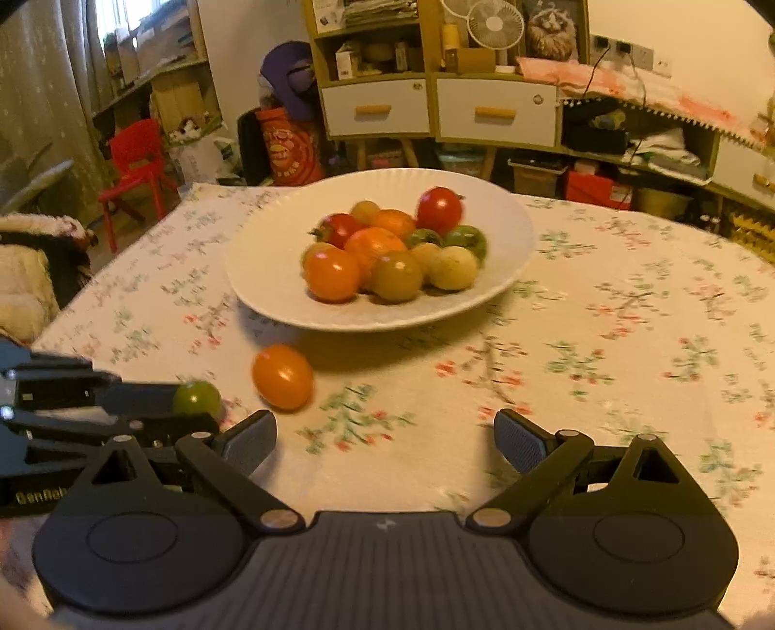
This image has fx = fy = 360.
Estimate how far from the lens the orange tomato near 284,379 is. Its depth is about 0.174 meters.
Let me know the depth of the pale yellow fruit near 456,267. Close to 0.184 meters.
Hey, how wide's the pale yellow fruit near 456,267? Best guess: 0.026 meters.
